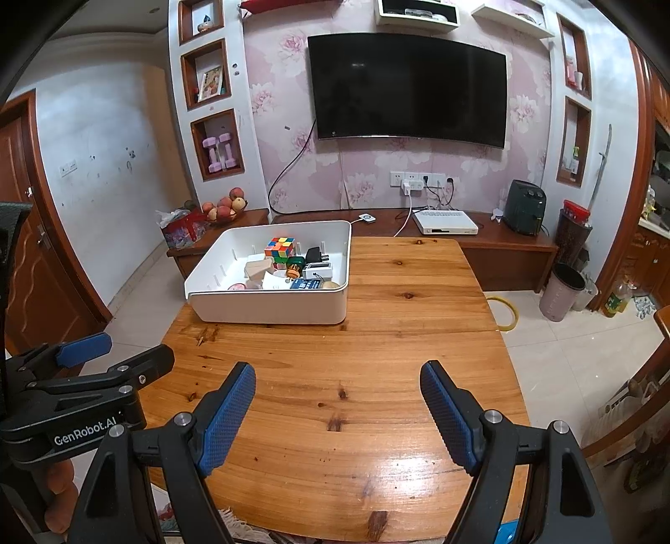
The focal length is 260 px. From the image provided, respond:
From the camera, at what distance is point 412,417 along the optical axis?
1.003ft

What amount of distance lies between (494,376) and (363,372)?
20.6cm

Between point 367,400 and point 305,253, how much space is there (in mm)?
385

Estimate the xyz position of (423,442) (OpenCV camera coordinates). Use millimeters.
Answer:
(108, 185, 277)

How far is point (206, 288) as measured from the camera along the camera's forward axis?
0.493m

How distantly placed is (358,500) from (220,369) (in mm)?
289

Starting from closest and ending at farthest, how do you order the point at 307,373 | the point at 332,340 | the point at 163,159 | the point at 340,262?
1. the point at 307,373
2. the point at 332,340
3. the point at 340,262
4. the point at 163,159

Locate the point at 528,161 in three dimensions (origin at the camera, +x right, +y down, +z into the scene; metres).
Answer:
(1.196, -0.847, 1.135)

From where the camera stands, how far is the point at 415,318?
1.435ft

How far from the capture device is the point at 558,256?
1.150 meters

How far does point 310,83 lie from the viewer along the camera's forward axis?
98.9cm

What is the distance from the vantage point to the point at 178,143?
6.882 feet

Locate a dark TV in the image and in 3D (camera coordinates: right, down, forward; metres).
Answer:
[406,88], at (0.337, -1.026, 0.938)

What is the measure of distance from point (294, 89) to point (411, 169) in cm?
79.2

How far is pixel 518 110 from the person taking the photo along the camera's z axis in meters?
0.931

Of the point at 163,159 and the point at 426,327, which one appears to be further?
the point at 163,159

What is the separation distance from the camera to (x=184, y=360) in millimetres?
395

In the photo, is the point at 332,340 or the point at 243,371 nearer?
the point at 243,371
